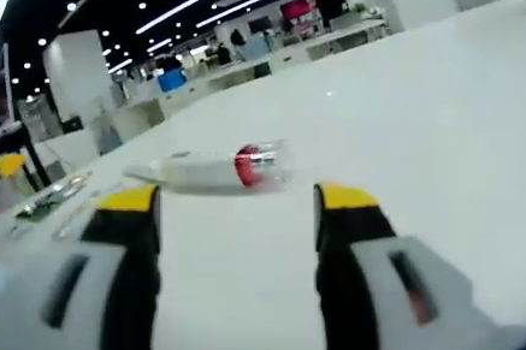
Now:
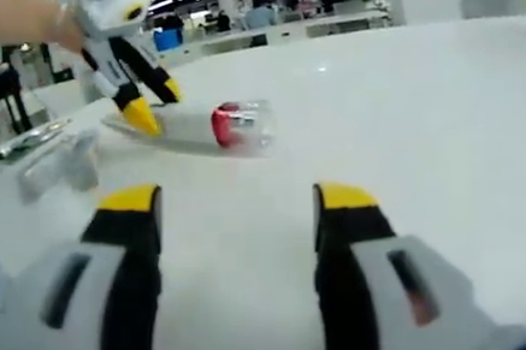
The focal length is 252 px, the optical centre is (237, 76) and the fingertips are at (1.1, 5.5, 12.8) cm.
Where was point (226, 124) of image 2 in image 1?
[249, 166]
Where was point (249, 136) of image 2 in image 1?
[271, 174]
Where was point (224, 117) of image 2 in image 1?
[246, 159]
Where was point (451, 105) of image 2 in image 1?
[454, 103]
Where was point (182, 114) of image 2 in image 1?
[206, 162]
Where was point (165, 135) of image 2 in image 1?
[192, 182]
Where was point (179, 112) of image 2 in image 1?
[204, 160]
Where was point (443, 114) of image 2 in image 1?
[447, 113]
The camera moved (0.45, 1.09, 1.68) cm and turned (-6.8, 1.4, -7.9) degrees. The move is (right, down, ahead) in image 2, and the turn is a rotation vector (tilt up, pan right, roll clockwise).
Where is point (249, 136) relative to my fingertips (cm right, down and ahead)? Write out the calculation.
Same point in image 1: (271, 174)
Lens distortion: small
With the camera's turn undone = (271, 174) rotated by (6.8, -1.4, 7.9) degrees = (252, 144)
Disparity in y = 144 - 136 = 8 px, too small to triangulate
Depth ~ 21.8 cm
Right of the camera = (x - centre x) * depth / focal length = (249 - 237) * 21.8 / 252 = 1.0 cm
Down from the camera = (y - centre y) * depth / focal length = (136 - 76) * 21.8 / 252 = 5.2 cm
Offset = (right, down, depth) - fingertips = (1.0, 5.2, 21.8) - (1.1, 5.5, 12.8) = (-0.1, -0.3, 9.0) cm
Between the fingers? no
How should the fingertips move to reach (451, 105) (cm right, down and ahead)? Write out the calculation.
Same point in image 1: (454, 103)
Lens distortion: too large to triangulate
Depth ~ 18.8 cm
Right of the camera ~ 22.0 cm
Down from the camera ~ 3.0 cm
Offset = (right, down, depth) - fingertips = (22.0, 3.0, 18.8) - (1.1, 5.5, 12.8) = (20.9, -2.5, 6.0) cm
Between the fingers? no
